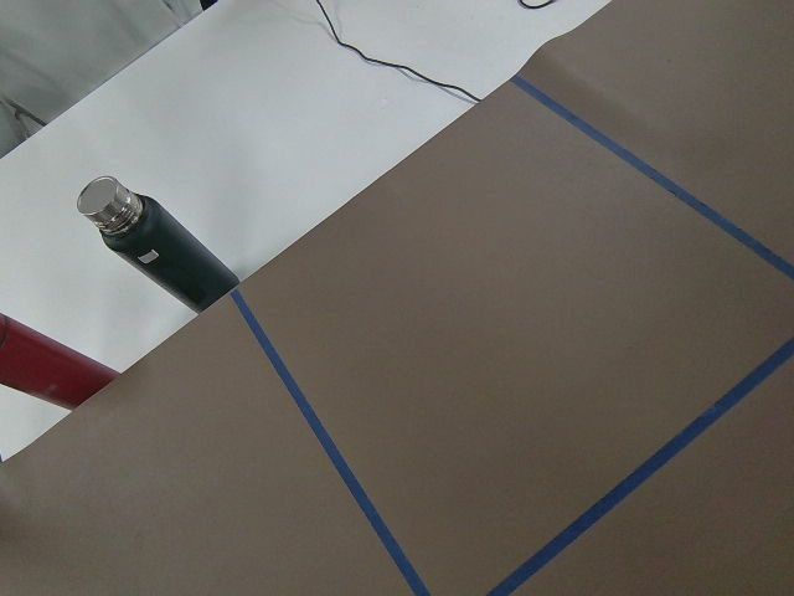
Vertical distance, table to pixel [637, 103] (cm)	0.0
